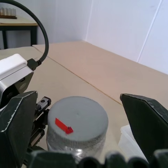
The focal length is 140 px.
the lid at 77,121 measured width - 4.4 cm
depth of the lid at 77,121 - 9.4 cm
